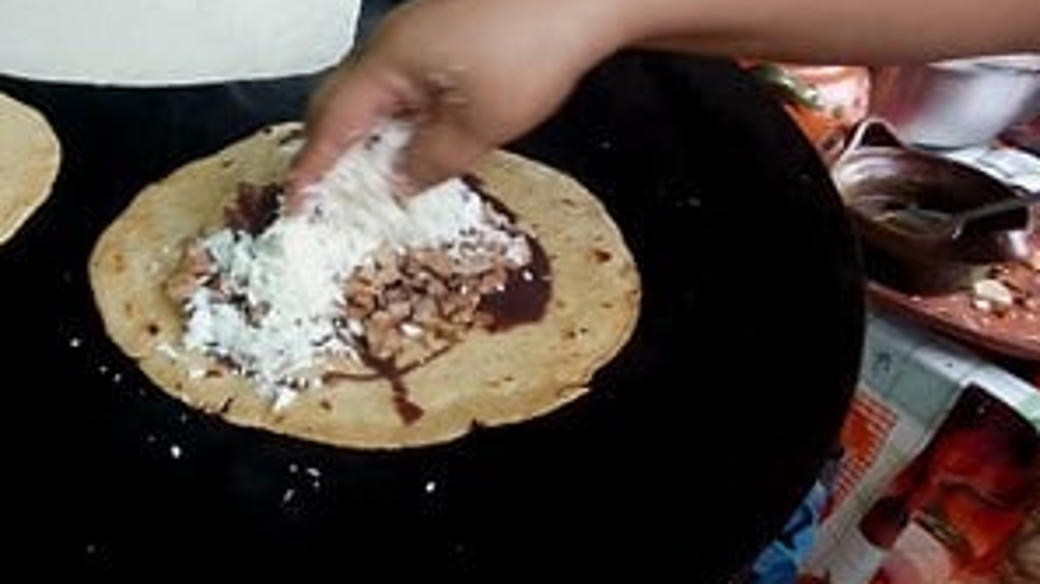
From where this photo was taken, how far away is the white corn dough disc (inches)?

roughly 29.1 inches

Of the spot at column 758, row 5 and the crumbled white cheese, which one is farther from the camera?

the crumbled white cheese

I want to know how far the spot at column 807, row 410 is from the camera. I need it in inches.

roughly 17.8 inches

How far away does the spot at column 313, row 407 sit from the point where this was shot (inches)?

roughly 19.0 inches

